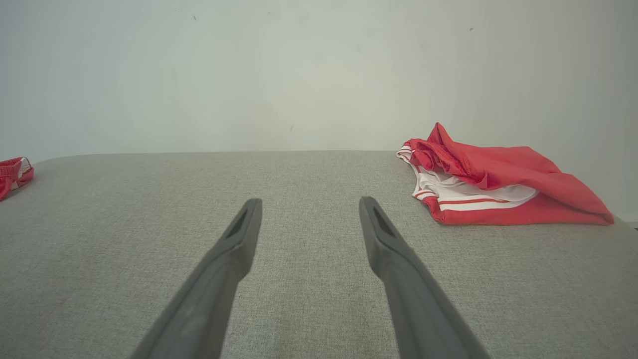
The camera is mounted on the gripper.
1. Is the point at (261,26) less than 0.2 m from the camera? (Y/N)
N.
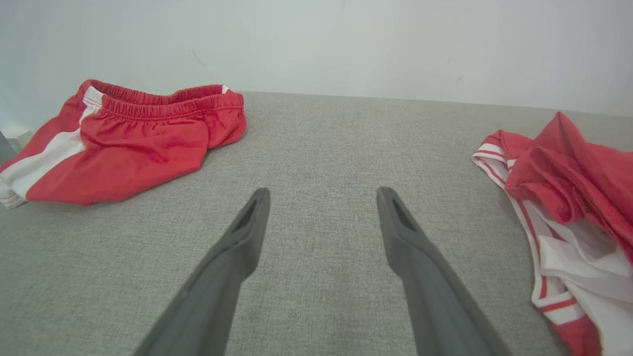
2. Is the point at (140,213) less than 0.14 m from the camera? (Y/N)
N.
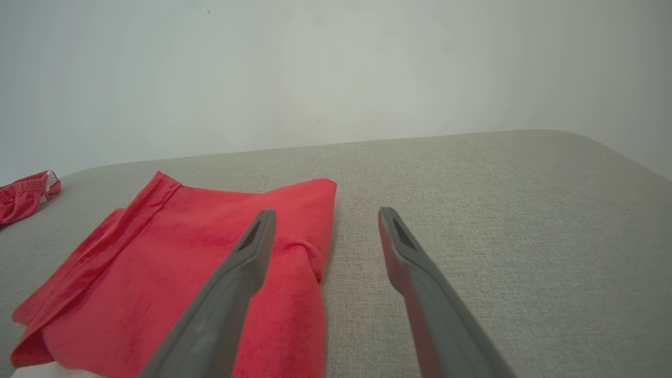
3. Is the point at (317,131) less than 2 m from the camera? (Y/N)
Y.
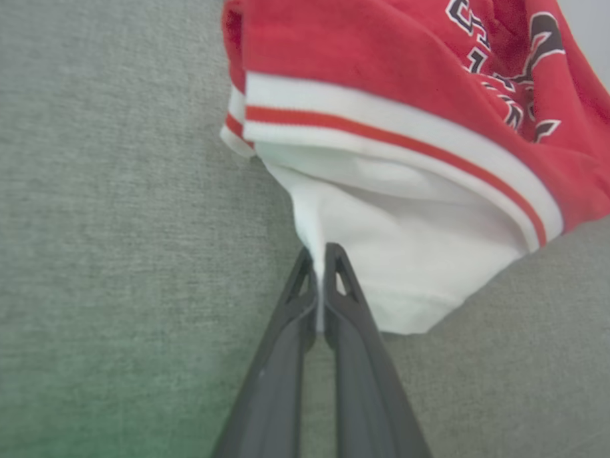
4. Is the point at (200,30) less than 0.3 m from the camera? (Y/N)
Y.
